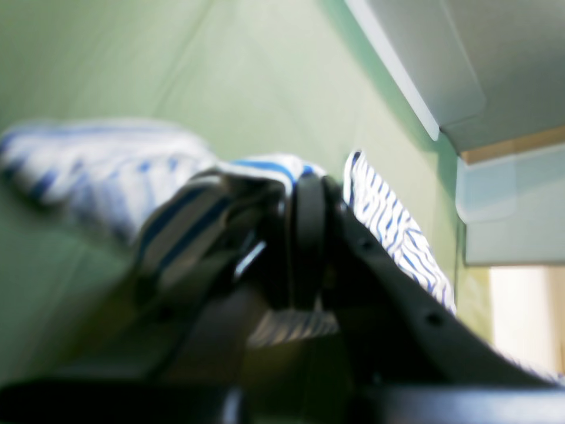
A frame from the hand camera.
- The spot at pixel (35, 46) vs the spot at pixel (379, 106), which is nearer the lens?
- The spot at pixel (35, 46)
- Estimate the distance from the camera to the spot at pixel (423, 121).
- 24.1 inches
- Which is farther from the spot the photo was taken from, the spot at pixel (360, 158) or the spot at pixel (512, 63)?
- The spot at pixel (512, 63)
